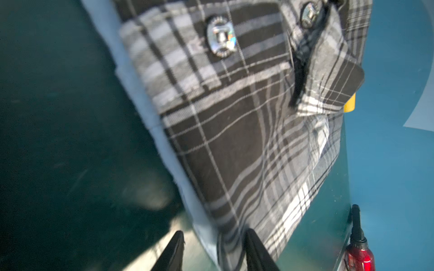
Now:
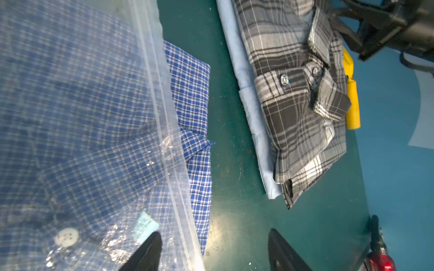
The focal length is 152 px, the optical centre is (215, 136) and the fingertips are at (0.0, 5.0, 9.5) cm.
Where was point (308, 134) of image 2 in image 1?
[288, 154]
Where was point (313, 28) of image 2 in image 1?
out of view
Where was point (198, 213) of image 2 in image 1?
out of view
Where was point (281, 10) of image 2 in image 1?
out of view
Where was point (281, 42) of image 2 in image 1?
out of view
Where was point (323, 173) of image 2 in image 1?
[311, 204]
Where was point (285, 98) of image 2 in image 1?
[229, 98]
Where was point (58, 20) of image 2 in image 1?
out of view
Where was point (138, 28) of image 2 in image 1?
out of view
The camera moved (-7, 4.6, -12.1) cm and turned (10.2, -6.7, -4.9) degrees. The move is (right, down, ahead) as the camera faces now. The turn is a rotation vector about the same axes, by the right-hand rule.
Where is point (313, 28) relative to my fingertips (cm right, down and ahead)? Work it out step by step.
In image 1: out of view, so can't triangulate
Depth by eye ≈ 21.6 cm
Right of the camera ≈ 14.0 cm
Down from the camera ≈ -14.6 cm
Offset = (right, down, depth) - fingertips = (14.0, -14.6, 21.6) - (0.0, 5.0, 9.5) = (14.0, -19.6, 12.1) cm
Between the fingers? no
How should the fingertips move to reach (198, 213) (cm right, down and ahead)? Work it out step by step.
In image 1: out of view, so can't triangulate
Depth by eye ≈ 15.5 cm
Right of the camera ≈ -1.8 cm
Down from the camera ≈ 7.4 cm
Offset = (right, down, depth) - fingertips = (-1.8, 7.4, 15.5) - (0.0, 5.0, 9.5) = (-1.8, 2.4, 6.0) cm
Between the fingers? no
